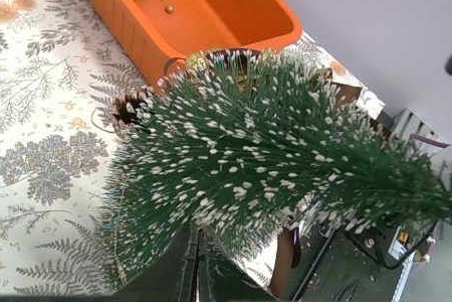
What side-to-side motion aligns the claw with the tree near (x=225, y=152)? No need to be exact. 9mm right.
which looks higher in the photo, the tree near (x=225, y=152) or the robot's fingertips The tree near (x=225, y=152).
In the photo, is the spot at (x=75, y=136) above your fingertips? Yes.
